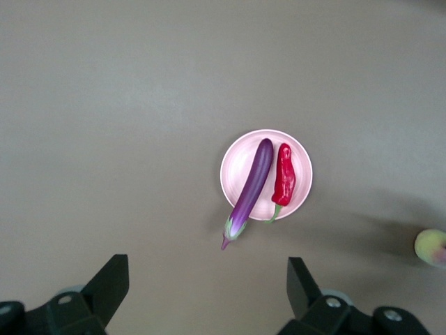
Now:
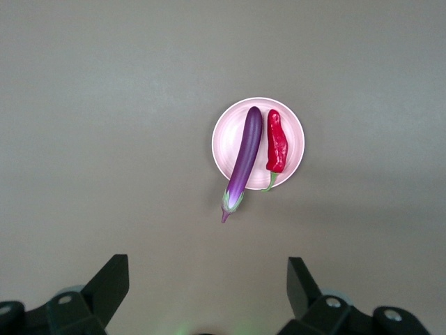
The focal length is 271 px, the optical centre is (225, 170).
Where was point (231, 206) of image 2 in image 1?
[232, 234]
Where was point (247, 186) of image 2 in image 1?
[250, 215]
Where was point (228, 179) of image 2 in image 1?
[232, 206]
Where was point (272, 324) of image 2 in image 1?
out of view
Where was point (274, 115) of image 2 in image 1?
[285, 149]
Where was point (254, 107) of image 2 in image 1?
[266, 138]
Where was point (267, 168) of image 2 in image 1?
[272, 200]
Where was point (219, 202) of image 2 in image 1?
[221, 228]
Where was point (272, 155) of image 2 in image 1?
[279, 188]
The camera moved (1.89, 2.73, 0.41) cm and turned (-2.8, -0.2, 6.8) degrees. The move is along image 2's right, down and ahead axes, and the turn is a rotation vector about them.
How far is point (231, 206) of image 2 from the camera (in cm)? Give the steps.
Same point in image 1: (232, 234)
Lens distortion: small
Corrected for the turn = (232, 234) rotated by (2.8, 0.2, -6.8) degrees = (240, 219)
Shift in y = 219 - 206 = 13 px
Pixels from centre = 219 - 170 = 49 px
Depth = (focal length * move down - pixels from centre * move ahead) / shift = (271 * 2.73 - 49 * 0.41) / 13 = (739.83 - 20.09) / 13 = 719.74 / 13 = 55.4 cm
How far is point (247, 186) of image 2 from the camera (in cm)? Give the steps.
Same point in image 1: (250, 215)
Lens distortion: small
Corrected for the turn = (250, 215) rotated by (2.8, 0.2, -6.8) degrees = (255, 198)
Shift in y = 198 - 186 = 12 px
Pixels from centre = 198 - 170 = 28 px
Depth = (focal length * move down - pixels from centre * move ahead) / shift = (271 * 2.73 - 28 * 0.41) / 12 = (739.83 - 11.48) / 12 = 728.35 / 12 = 60.7 cm
